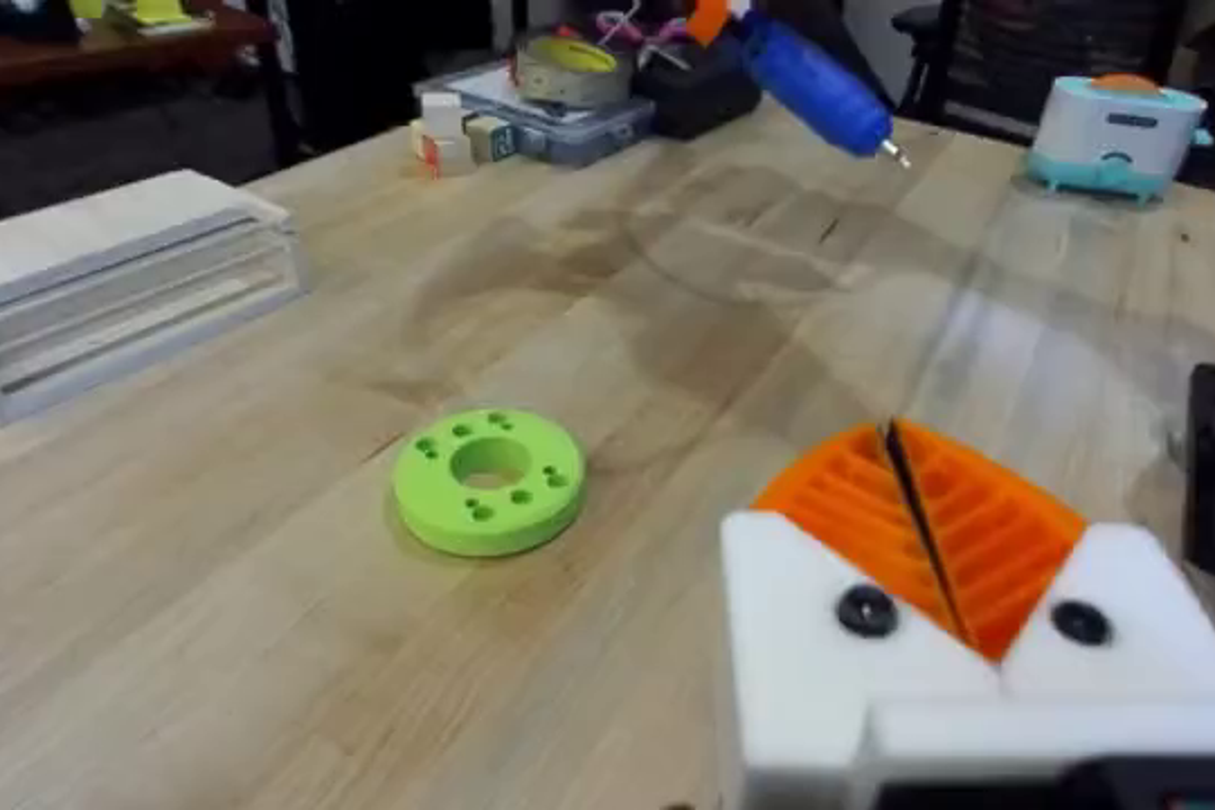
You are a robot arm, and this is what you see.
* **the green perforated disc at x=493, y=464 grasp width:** 8.5 centimeters
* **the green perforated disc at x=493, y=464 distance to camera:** 40.5 centimeters
